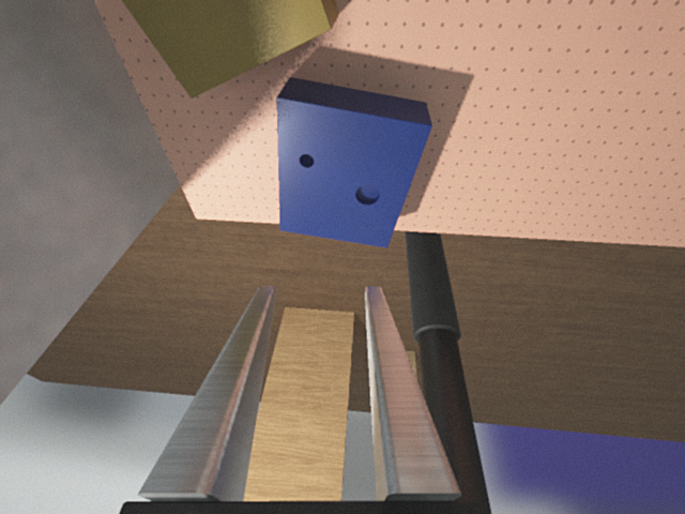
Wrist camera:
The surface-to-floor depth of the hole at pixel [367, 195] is 8 mm.
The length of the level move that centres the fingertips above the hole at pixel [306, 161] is 54 mm.
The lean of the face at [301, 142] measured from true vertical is 90°.
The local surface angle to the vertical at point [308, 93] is 0°.
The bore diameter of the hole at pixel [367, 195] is 25 mm.
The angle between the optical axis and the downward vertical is 47°.
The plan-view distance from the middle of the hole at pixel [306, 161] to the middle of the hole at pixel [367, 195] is 71 mm.
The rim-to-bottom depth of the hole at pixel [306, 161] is 11 mm.
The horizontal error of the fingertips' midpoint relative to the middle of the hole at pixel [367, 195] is 76 mm.
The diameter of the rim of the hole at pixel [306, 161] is 15 mm.
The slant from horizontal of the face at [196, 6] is 0°.
